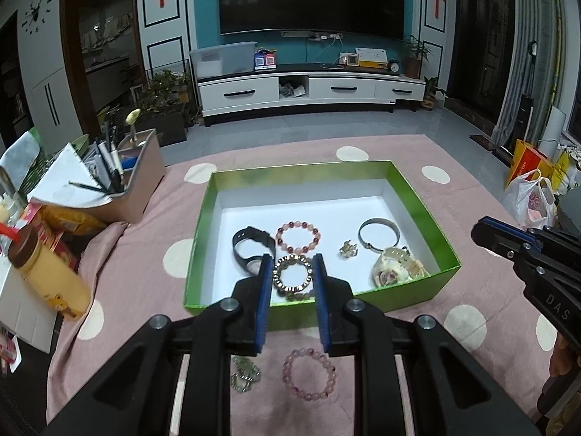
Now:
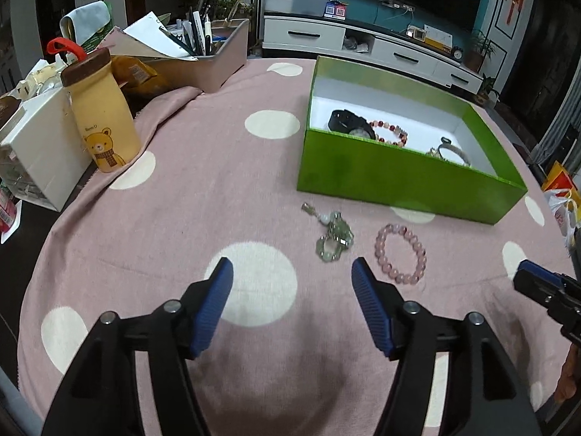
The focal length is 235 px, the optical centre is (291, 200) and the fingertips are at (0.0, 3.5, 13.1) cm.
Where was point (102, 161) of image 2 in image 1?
[65, 314]
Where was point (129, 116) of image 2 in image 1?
[72, 274]
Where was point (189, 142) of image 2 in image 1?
[123, 288]
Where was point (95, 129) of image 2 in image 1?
[50, 296]
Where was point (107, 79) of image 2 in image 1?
[43, 253]
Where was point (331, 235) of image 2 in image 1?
[238, 373]
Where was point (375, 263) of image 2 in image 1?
[283, 386]
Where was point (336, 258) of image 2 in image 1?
[247, 389]
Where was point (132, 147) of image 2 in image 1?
[83, 297]
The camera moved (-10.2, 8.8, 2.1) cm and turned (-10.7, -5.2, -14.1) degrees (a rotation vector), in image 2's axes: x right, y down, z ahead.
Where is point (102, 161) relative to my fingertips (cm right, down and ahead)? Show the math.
In image 1: (65, 314)
Lens distortion: too large to triangulate
Estimated depth ≈ 20.6 cm
Right of the camera ≈ -22.0 cm
Down from the camera ≈ -4.6 cm
From the fingertips = (right, down, depth) − fingertips = (-22.0, -4.6, 20.6) − (0.0, 3.5, 13.1) = (-22.0, -8.1, 7.5) cm
Between the fingers? no
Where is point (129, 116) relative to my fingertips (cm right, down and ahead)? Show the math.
In image 1: (72, 274)
Lens distortion: too large to triangulate
Estimated depth ≈ 21.7 cm
Right of the camera ≈ -19.2 cm
Down from the camera ≈ -9.9 cm
From the fingertips = (right, down, depth) − fingertips = (-19.2, -9.9, 21.7) − (0.0, 3.5, 13.1) = (-19.2, -13.4, 8.6) cm
Between the fingers? no
